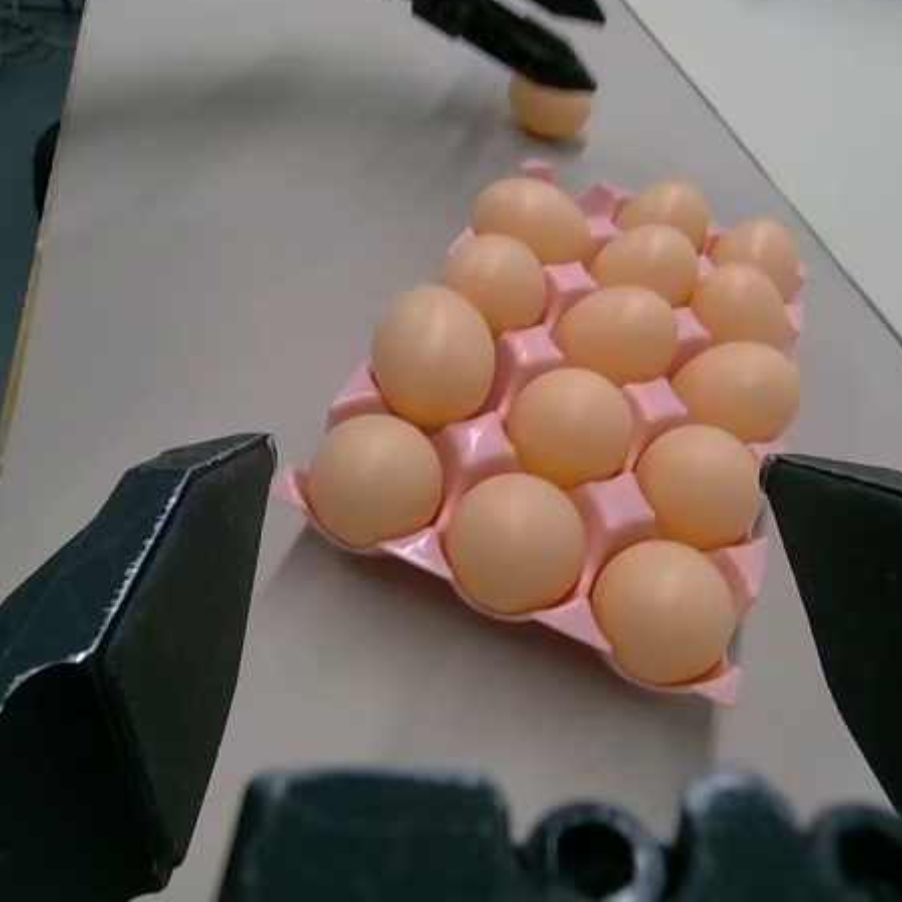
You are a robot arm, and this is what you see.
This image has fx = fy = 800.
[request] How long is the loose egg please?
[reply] It's about 4.3 cm long.
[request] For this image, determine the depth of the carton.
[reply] 21.4 cm or so.
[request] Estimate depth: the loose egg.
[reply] It's about 42.9 cm away.
